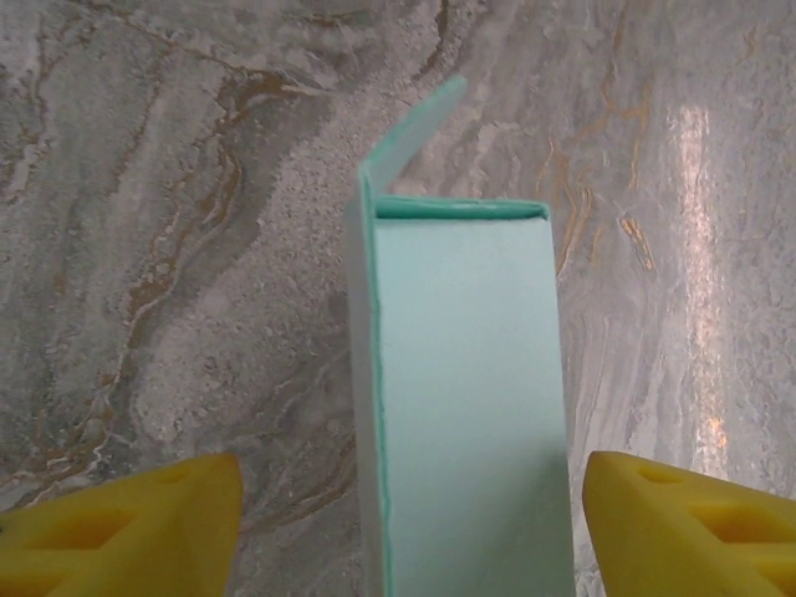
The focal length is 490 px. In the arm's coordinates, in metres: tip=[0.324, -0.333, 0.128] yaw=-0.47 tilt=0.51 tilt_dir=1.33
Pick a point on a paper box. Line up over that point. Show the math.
Paper box: pixel (467, 398)
Where the gripper would land: (410, 482)
Gap right in the picture: about 0.011 m
Gap up in the picture: about 0.016 m
Picture right, in the arm's axes = (cos(yaw), sin(yaw)) = (cos(-0.47), sin(-0.47)) = (0.892, -0.453)
Picture up, in the arm's axes = (-sin(yaw), cos(yaw)) = (0.453, 0.892)
Move = gap right * picture right + gap up * picture up = 0.011 * (0.892, -0.453) + 0.016 * (0.453, 0.892) = (0.017, 0.009) m
New position = tip + move = (0.324, -0.333) + (0.017, 0.009) = (0.341, -0.324) m
Distance to move = sqrt(0.017^2 + 0.009^2) = 0.019 m
Lined up before moving (within 0.02 m)? 0.019 < 0.02, so yes
